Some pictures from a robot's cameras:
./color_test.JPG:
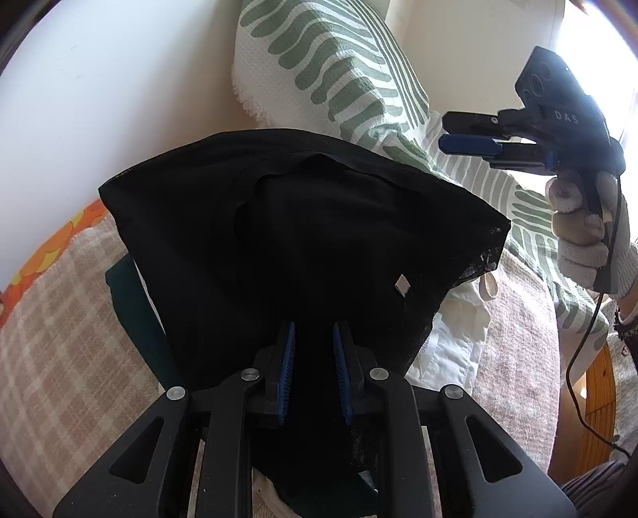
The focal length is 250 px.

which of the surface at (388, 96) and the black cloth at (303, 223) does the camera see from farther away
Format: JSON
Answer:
{"estimate": "surface at (388, 96)"}
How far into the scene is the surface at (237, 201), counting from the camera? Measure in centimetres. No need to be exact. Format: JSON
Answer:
{"estimate_cm": 13}
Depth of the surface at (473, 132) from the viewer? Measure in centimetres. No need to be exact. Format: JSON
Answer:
{"estimate_cm": 13}
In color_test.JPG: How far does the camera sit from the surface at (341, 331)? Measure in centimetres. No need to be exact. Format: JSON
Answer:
{"estimate_cm": 10}
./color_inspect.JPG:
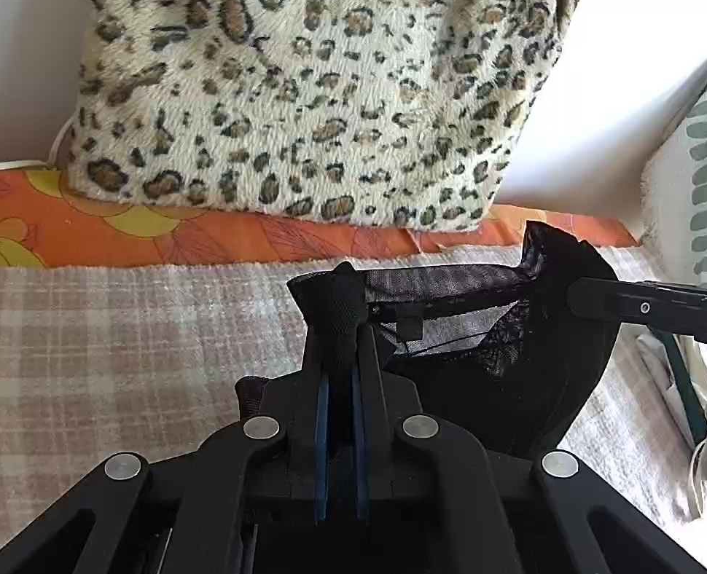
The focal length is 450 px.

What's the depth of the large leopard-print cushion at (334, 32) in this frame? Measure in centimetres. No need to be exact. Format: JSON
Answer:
{"estimate_cm": 25}
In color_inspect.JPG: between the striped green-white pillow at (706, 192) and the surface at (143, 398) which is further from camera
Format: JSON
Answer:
{"estimate": "striped green-white pillow at (706, 192)"}
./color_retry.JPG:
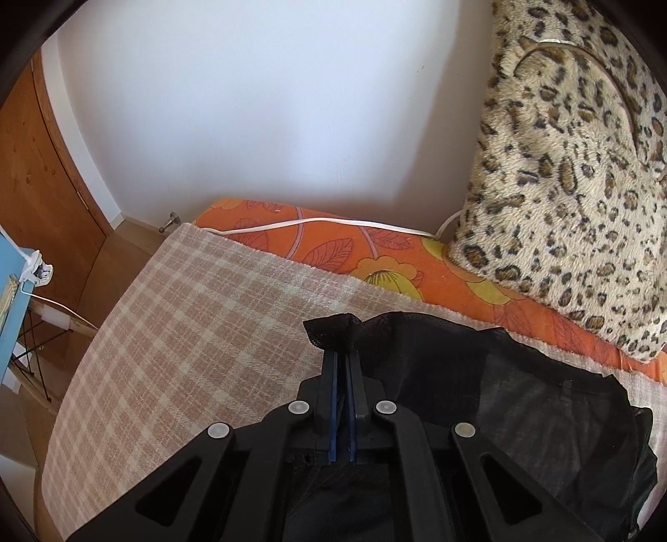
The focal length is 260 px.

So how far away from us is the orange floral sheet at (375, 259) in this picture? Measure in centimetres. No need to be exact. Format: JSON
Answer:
{"estimate_cm": 25}
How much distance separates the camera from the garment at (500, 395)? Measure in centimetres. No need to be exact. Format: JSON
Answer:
{"estimate_cm": 15}
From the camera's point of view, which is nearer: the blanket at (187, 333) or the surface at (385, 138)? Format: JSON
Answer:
{"estimate": "blanket at (187, 333)"}
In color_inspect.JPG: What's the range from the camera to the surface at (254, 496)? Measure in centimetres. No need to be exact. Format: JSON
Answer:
{"estimate_cm": 7}
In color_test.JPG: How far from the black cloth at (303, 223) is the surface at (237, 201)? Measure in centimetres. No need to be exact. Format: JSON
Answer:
{"estimate_cm": 4}
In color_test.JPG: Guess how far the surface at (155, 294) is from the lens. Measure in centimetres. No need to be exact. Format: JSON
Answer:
{"estimate_cm": 10}
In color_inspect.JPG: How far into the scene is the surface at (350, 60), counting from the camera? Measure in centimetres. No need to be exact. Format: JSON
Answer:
{"estimate_cm": 26}
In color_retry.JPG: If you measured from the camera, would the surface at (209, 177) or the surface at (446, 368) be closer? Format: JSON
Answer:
{"estimate": "surface at (446, 368)"}
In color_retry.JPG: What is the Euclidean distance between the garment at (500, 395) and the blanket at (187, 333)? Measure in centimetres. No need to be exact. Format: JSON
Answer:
{"estimate_cm": 27}
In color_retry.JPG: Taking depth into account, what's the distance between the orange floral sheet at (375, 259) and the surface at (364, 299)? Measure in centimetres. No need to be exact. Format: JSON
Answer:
{"estimate_cm": 5}
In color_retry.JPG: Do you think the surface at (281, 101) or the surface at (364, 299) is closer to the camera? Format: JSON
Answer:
{"estimate": "surface at (364, 299)"}
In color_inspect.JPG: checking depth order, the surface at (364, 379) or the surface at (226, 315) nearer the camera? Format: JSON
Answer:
{"estimate": "surface at (364, 379)"}
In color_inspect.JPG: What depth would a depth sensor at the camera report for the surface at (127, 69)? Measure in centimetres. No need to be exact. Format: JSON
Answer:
{"estimate_cm": 20}
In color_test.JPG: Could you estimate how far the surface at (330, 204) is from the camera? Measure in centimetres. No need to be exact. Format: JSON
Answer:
{"estimate_cm": 14}
